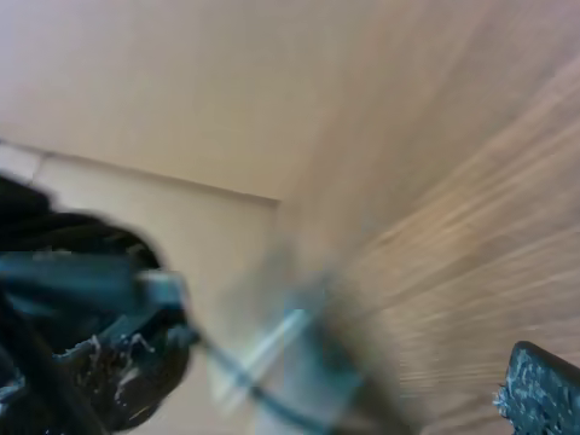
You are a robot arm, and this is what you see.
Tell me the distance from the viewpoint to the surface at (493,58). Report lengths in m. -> 0.280
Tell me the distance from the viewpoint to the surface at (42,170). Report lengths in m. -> 1.089
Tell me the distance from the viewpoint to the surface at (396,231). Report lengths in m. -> 0.387
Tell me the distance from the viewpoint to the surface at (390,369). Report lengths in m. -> 0.353
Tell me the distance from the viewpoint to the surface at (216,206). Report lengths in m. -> 1.173
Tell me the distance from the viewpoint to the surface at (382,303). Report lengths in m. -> 0.394
